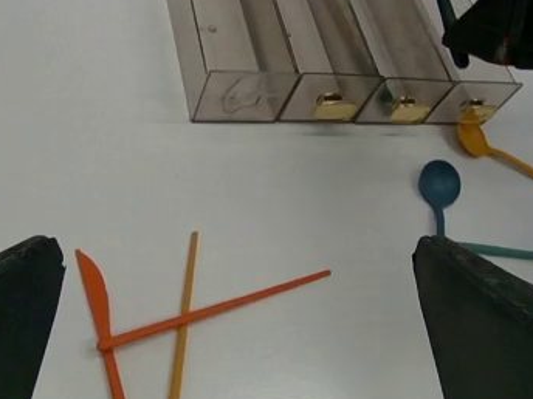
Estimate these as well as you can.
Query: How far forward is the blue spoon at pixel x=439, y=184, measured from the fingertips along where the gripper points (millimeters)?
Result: 262mm more.
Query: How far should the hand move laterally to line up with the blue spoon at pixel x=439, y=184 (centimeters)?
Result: That's 16.9cm right.
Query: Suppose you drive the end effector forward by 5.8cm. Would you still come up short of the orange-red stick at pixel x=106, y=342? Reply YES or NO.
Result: YES
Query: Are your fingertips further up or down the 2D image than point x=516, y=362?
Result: The fingertips are further up in the 2D image.
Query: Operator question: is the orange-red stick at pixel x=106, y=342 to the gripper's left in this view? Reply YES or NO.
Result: YES
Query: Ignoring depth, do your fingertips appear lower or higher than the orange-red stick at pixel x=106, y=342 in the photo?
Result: The fingertips are higher in the photo.
